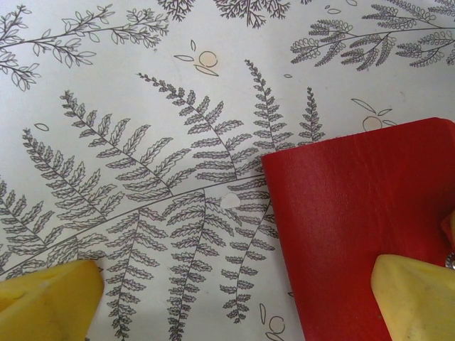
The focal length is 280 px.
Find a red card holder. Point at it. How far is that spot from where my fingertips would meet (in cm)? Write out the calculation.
Where the fingertips would meet: at (235, 272), depth ≈ 9.4 cm
Red card holder: at (360, 197), depth ≈ 10.0 cm
Forward = object depth − fingertip depth = 10.0 − 9.4 = 0.6 cm
Right of the fingertips ≈ 4.6 cm
Down from the fingertips ≈ -2.5 cm
Distance = √(forward² + right² + down²) = √(0.6² + 4.6² + (-2.5)²) = 5.3 cm
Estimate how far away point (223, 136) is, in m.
0.108
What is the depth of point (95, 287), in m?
0.092
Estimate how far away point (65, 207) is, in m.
0.098
